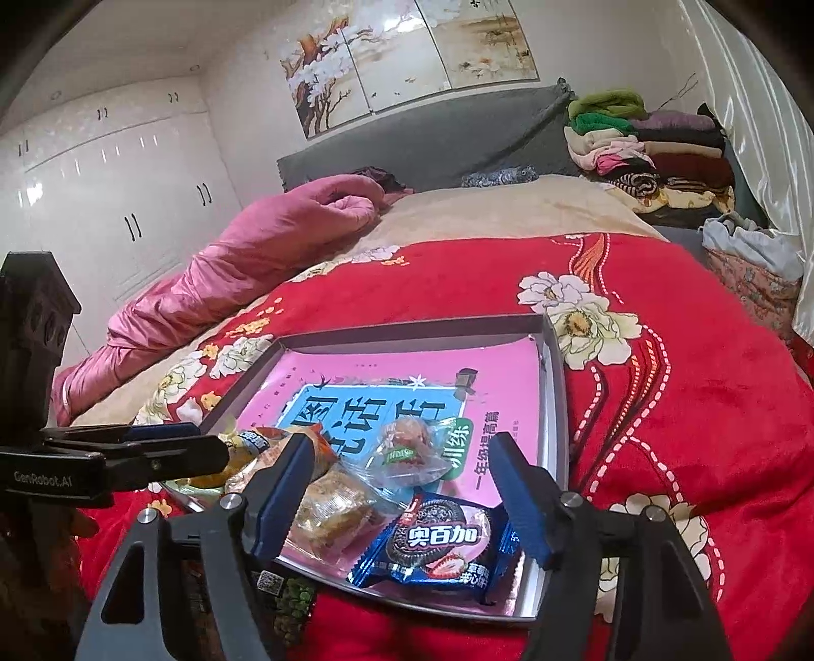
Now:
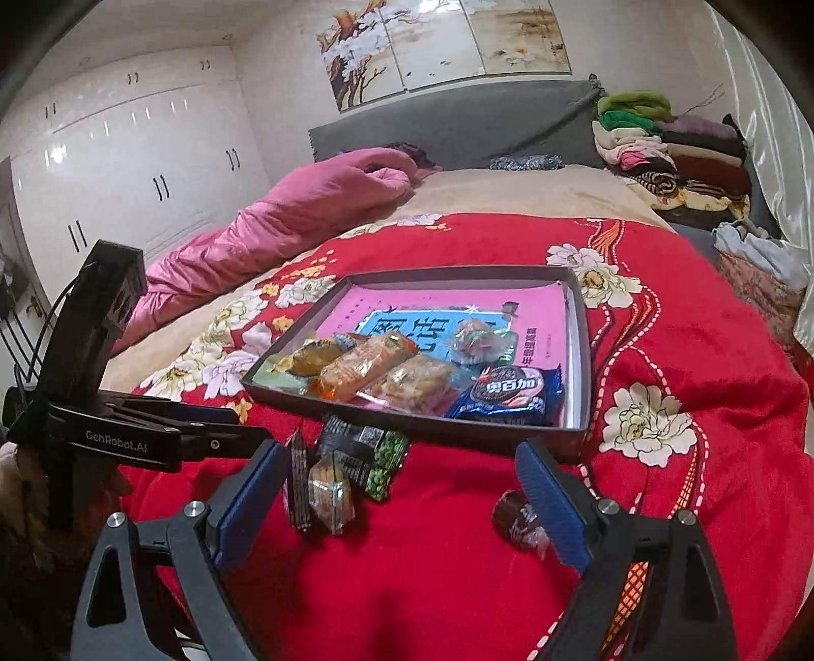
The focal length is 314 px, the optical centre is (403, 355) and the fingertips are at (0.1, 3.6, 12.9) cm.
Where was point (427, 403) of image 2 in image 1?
[336, 545]
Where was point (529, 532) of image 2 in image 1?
out of view
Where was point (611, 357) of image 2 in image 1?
[602, 463]
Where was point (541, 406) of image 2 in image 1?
[481, 576]
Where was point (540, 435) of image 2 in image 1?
[473, 620]
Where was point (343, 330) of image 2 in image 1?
[263, 419]
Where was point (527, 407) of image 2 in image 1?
[459, 578]
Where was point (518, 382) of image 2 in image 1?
[453, 531]
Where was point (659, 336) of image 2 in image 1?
[669, 410]
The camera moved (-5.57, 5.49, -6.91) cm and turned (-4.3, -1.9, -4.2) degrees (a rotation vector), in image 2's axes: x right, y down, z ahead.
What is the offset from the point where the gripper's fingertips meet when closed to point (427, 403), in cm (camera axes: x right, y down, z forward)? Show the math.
Match in image 1: (336, 545)
Lens distortion: too large to triangulate
Estimated depth ≈ 22.2 cm
Right of the camera = (x - centre x) · depth / focal length = (427 - 403) · 22.2 / 314 = 1.7 cm
Down from the camera = (y - centre y) · depth / focal length = (403 - 355) · 22.2 / 314 = 3.4 cm
From the fingertips = (right, down, depth) - fingertips = (1.7, 3.4, 22.2) - (0.1, 3.6, 12.9) = (1.6, -0.2, 9.3) cm
Between the fingers? no
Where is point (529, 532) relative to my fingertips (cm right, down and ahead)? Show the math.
Match in image 1: out of view, so can't triangulate
Estimated depth ≈ 13.3 cm
Right of the camera ≈ 6.5 cm
Down from the camera ≈ 9.1 cm
From the fingertips = (right, down, depth) - fingertips = (6.5, 9.1, 13.3) - (0.1, 3.6, 12.9) = (6.4, 5.5, 0.4) cm
Between the fingers? no
